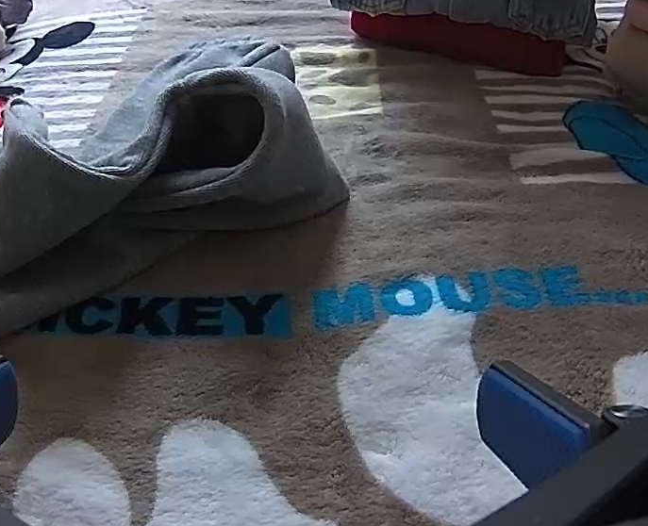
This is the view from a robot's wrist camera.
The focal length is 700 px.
What's the depth of pixel (63, 268) in this frame? (Unit: mm) Just the number. Answer: 367
Ranking pixel (376, 60) and pixel (286, 381) by distance from the camera, which comes out farther? Answer: pixel (376, 60)
Please compare pixel (371, 381) and pixel (523, 26) and say which is nearer to the camera. Answer: pixel (371, 381)
Range to pixel (379, 106)? (Unit: mm) Just the number. Answer: 517
I want to know how far pixel (277, 494) is from the camera. (Unit: mm) Just the number. Answer: 286
